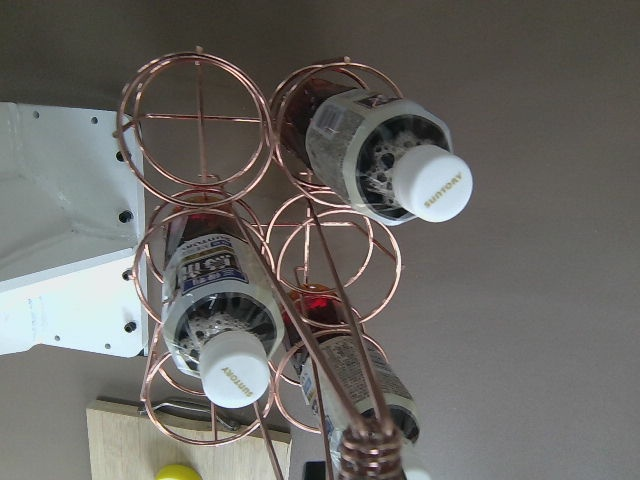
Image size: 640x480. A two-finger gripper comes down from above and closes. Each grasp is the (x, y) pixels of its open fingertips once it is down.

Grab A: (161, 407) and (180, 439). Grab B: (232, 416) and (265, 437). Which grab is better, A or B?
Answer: B

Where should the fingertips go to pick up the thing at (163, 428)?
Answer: [[146, 421], [186, 404]]

